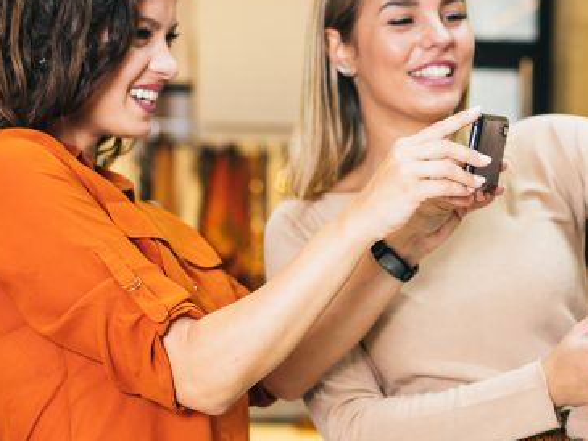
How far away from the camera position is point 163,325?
1.30m

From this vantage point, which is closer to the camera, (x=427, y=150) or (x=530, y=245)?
(x=427, y=150)

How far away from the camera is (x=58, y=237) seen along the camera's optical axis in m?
1.32

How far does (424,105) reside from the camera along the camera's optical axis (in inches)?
67.5

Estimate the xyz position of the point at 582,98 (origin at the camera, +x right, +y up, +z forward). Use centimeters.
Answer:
(185, 79, 763)

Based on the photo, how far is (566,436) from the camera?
1.61 metres

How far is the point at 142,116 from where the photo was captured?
4.96 feet

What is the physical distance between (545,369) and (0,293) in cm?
66

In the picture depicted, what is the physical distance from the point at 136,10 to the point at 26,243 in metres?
0.31

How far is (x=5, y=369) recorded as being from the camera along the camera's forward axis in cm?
140

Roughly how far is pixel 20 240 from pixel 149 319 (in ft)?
0.53

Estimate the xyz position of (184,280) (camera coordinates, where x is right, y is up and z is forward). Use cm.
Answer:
(-13, -7, 148)

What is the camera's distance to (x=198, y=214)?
7.51 metres

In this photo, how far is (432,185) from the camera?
1350mm

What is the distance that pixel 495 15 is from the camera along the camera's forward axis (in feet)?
27.8

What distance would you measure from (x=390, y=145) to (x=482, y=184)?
43 centimetres

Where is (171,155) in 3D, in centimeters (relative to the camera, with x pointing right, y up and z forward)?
(-73, 39, 758)

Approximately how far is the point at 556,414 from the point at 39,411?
0.64m

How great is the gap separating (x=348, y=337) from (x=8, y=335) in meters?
0.45
